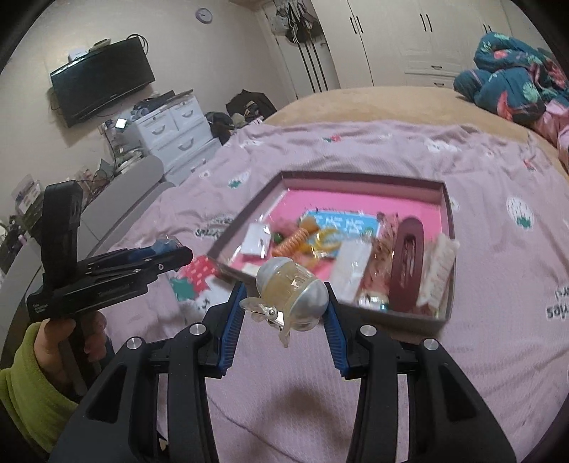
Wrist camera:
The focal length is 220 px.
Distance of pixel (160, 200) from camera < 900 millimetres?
yes
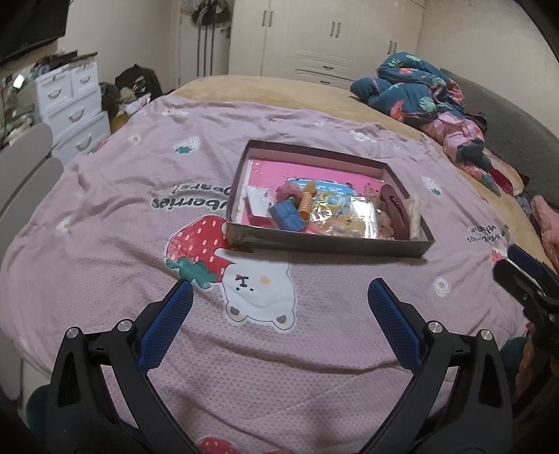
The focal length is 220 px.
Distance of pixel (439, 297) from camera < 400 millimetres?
yes
